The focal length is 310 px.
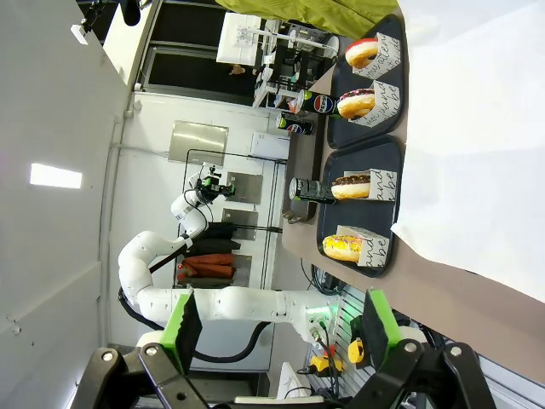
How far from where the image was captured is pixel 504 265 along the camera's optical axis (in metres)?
0.266

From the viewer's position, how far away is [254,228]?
439.8 centimetres

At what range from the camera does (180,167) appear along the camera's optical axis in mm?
3803

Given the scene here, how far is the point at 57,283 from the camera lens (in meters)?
2.155

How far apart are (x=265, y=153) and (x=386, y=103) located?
3891 millimetres

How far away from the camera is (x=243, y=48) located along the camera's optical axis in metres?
2.539

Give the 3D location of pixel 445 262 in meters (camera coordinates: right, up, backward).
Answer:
(0.221, -0.067, -0.349)

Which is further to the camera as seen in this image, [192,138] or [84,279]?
[192,138]

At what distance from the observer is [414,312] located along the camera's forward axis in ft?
1.369

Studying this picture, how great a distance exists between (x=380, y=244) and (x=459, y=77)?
29.8 cm

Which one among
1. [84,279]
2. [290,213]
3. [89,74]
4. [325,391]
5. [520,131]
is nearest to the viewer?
[520,131]

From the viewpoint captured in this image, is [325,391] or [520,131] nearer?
[520,131]

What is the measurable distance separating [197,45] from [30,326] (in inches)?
156.93

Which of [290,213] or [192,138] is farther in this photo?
[192,138]

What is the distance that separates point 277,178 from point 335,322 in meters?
3.596

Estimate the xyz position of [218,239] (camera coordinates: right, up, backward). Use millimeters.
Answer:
(-765, -397, -4262)

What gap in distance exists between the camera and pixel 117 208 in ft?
11.805

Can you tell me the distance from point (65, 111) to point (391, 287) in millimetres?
2478

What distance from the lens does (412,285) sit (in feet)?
1.422

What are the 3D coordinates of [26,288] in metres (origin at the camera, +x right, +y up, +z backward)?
(-1.769, -0.559, -1.661)

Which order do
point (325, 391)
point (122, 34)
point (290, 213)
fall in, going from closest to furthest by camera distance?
point (325, 391) < point (290, 213) < point (122, 34)

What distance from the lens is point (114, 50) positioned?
3.162 meters

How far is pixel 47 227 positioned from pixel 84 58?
1.379 metres
